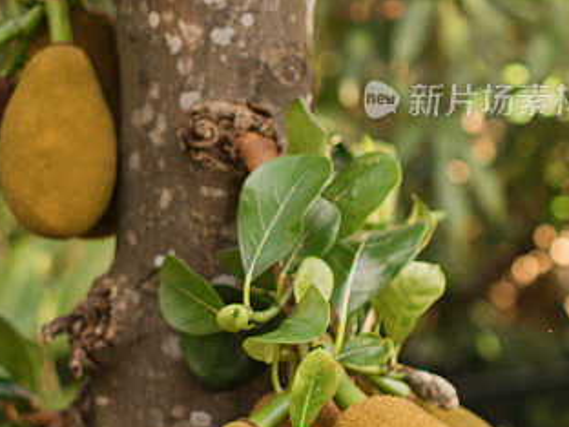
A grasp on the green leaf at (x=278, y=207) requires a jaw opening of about 6.1 cm.
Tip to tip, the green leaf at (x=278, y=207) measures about 12.0 cm.
